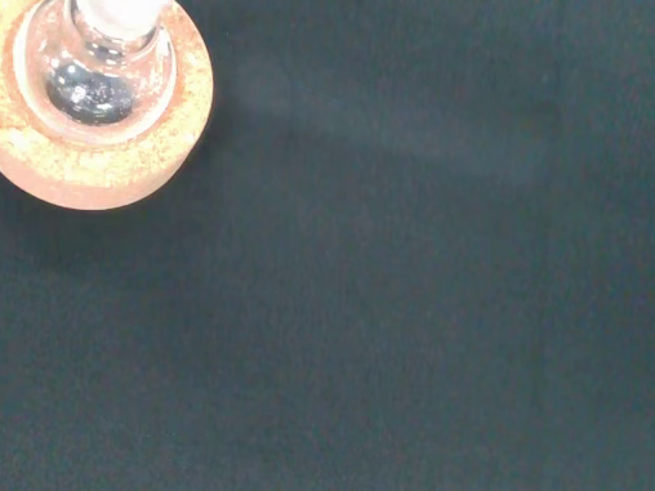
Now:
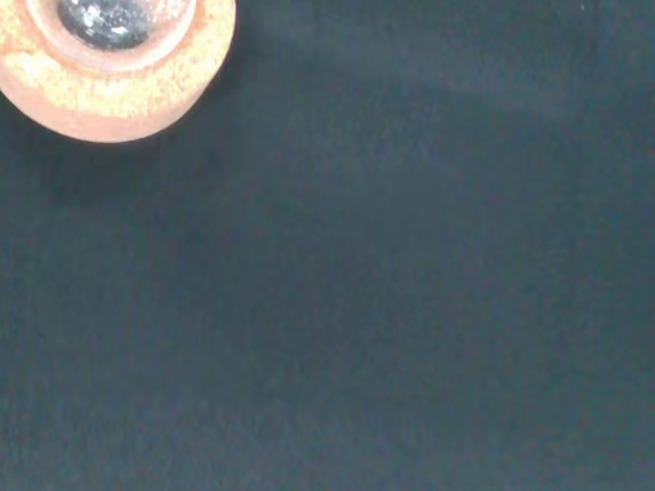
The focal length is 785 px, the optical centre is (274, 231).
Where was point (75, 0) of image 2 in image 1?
[62, 80]
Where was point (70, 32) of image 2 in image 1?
[58, 109]
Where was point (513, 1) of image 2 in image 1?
[479, 74]
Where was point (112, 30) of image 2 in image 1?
[98, 106]
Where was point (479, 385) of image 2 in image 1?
[455, 443]
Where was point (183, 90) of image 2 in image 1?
[163, 161]
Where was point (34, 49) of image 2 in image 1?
[23, 125]
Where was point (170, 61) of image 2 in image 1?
[151, 134]
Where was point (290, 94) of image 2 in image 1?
[268, 163]
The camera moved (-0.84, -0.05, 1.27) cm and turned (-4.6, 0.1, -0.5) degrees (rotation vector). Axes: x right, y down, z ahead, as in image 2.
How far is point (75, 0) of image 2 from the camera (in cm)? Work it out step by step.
Match in image 1: (62, 80)
Lens distortion: small
Corrected for the turn = (62, 80) rotated by (4.6, -0.1, 0.5) degrees = (58, 11)
Disparity in x = 58 - 75 = -17 px
Pixels from centre = 58 - 274 = -216 px
Depth = (focal length * move right - pixels from centre * move ahead) / disparity = (785 * (-0.84) - (-216) * 1.27) / (-17) = (-659.4 - (-274.32)) / (-17) = -385.08 / (-17) = 22.7 cm
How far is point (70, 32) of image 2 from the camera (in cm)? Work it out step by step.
Match in image 1: (58, 109)
Lens distortion: small
Corrected for the turn = (58, 109) rotated by (4.6, -0.1, 0.5) degrees = (54, 41)
Disparity in x = 54 - 70 = -16 px
Pixels from centre = 54 - 274 = -220 px
Depth = (focal length * move right - pixels from centre * move ahead) / disparity = (785 * (-0.84) - (-220) * 1.27) / (-16) = (-659.4 - (-279.4)) / (-16) = -380 / (-16) = 23.8 cm
